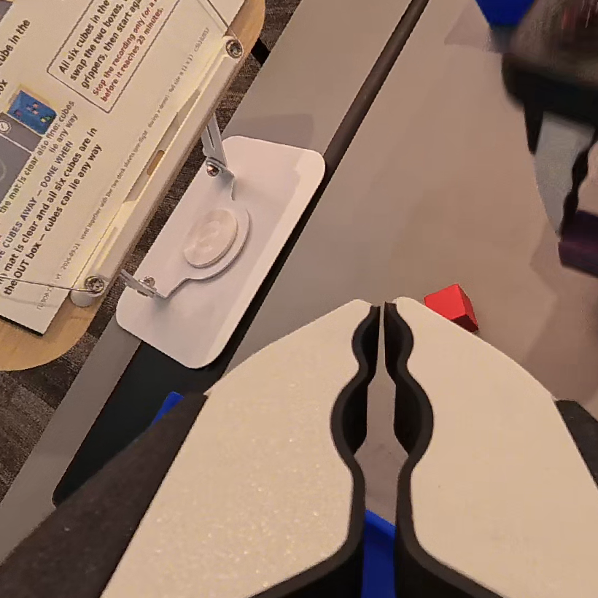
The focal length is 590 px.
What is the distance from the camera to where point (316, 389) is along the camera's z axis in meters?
0.097

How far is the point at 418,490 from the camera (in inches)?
2.99

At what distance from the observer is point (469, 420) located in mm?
87

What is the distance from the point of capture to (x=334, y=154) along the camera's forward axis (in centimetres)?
54.8

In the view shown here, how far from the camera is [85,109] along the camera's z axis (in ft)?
1.353
